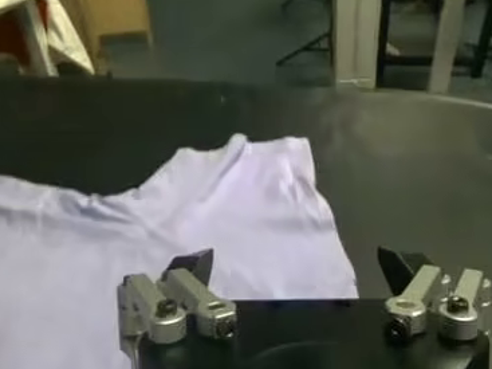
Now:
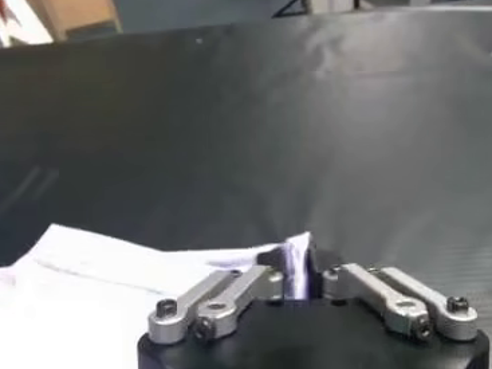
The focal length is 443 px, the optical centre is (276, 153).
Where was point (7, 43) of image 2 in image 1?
[45, 52]
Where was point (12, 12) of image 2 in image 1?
[54, 24]
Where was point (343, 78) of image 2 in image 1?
[350, 160]
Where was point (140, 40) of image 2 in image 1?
[169, 89]
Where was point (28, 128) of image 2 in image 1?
[57, 165]
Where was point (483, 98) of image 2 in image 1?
[474, 202]
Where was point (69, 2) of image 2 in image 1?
[106, 8]
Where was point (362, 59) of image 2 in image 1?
[370, 142]
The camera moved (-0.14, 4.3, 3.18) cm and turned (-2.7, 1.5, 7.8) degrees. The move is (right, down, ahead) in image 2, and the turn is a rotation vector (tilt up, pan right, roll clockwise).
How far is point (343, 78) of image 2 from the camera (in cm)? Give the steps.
In image 1: (350, 160)
Lens distortion: small
Corrected for the turn = (350, 160) rotated by (2.7, -1.5, -7.8) degrees = (337, 130)
Shift in y = 130 − 78 = 52 px
Pixels from centre = 130 − 153 = -23 px
Depth = (focal length × move down − pixels from centre × move ahead) ÷ shift = (443 × 4.3 − (-23) × 3.18) ÷ 52 = (1904.9 − (-73.14)) ÷ 52 = 1978.04 ÷ 52 = 38.0 cm
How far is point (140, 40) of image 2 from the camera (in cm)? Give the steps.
In image 1: (169, 89)
Lens distortion: small
Corrected for the turn = (169, 89) rotated by (2.7, -1.5, -7.8) degrees = (147, 83)
Shift in y = 83 − 40 = 43 px
Pixels from centre = 83 − 153 = -70 px
Depth = (focal length × move down − pixels from centre × move ahead) ÷ shift = (443 × 4.3 − (-70) × 3.18) ÷ 43 = (1904.9 − (-222.6)) ÷ 43 = 2127.5 ÷ 43 = 49.5 cm
